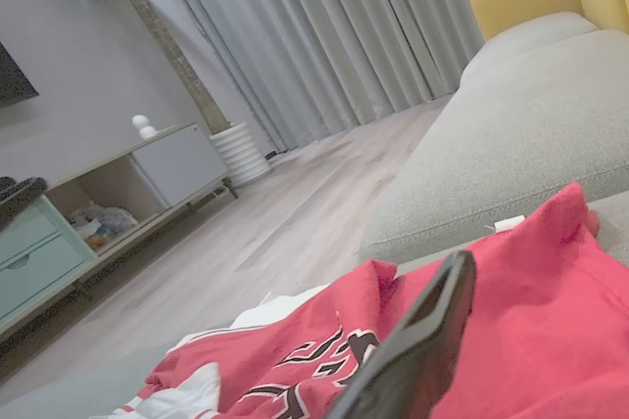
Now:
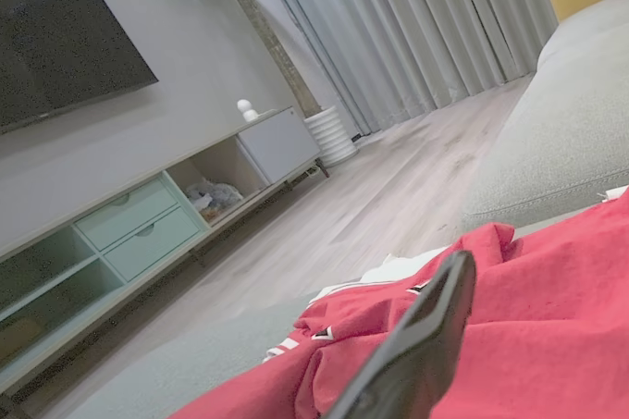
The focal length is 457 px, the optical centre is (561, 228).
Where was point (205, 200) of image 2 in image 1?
[93, 226]
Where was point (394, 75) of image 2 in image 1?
[313, 90]
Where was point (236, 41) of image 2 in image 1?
[132, 51]
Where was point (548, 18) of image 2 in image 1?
[475, 36]
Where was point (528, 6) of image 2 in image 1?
[455, 24]
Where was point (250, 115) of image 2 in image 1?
[147, 132]
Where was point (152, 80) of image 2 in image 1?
[30, 93]
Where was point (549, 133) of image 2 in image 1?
[456, 158]
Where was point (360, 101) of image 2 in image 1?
[275, 116]
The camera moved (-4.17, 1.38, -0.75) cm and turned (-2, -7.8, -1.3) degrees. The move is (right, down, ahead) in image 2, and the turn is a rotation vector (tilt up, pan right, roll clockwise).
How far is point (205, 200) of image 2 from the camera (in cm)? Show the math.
In image 1: (93, 226)
Lens distortion: too large to triangulate
Depth ≈ 227.1 cm
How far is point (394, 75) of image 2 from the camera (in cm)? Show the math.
In image 1: (313, 90)
Lens distortion: small
Corrected for the turn = (313, 90) rotated by (2, 7.8, 1.3) degrees = (389, 77)
Disparity in x = 389 - 394 = -5 px, too small to triangulate
Depth ≈ 363.0 cm
